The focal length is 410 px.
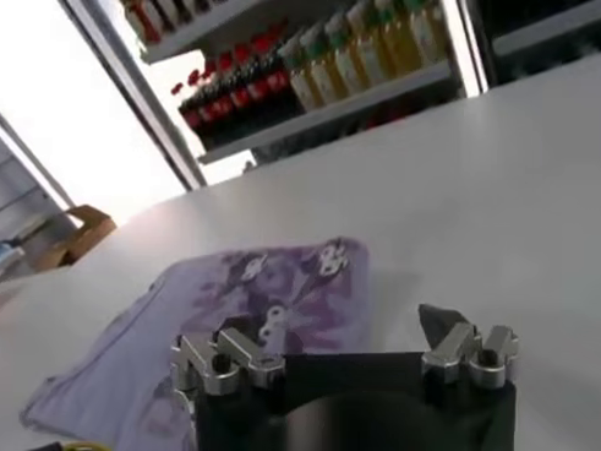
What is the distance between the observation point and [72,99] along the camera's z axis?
2.41 m

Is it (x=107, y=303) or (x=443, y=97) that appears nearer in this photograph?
(x=107, y=303)

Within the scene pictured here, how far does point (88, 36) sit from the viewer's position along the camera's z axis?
4.044ft

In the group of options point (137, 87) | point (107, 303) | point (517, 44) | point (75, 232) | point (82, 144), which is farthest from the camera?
point (75, 232)

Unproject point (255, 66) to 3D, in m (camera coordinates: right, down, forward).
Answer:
(-0.129, -0.460, 1.198)

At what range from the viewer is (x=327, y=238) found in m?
0.41

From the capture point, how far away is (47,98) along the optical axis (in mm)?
2478

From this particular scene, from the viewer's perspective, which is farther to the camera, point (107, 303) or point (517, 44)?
point (517, 44)

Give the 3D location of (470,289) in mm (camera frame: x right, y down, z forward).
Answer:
(114, 43, 264)

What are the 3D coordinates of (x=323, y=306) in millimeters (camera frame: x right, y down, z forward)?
(18, 61, 305)

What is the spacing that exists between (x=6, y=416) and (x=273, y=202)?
0.37 metres

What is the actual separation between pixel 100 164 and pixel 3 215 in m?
0.88

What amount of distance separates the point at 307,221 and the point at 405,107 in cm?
88.4

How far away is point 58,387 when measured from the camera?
1.385ft

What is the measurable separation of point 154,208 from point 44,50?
199.8 cm

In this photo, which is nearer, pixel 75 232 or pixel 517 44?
pixel 517 44

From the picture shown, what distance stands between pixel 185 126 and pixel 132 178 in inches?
24.84

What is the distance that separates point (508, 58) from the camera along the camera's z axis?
1.08 metres

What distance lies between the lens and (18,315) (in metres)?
0.70

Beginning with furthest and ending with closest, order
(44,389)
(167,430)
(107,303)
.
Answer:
(107,303)
(44,389)
(167,430)

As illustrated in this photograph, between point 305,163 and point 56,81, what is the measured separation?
7.644ft

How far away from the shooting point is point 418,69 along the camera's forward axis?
1.03 m

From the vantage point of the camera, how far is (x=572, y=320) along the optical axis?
21.0 cm
